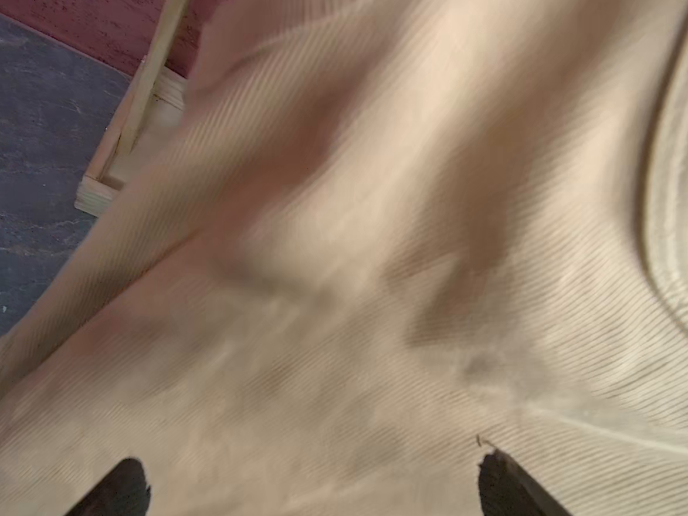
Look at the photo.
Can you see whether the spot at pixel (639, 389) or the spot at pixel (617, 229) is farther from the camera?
The more distant is the spot at pixel (639, 389).
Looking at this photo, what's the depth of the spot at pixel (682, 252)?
Close to 10.0 cm.
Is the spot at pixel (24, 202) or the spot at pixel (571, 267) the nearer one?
The spot at pixel (571, 267) is nearer the lens.
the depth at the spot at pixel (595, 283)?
About 10.7 cm from the camera.
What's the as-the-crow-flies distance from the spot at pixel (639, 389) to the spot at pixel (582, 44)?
Straight line: 9.4 cm.
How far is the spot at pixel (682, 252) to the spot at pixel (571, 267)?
About 2.3 cm.
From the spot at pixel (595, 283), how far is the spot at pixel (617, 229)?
Close to 1.4 cm.
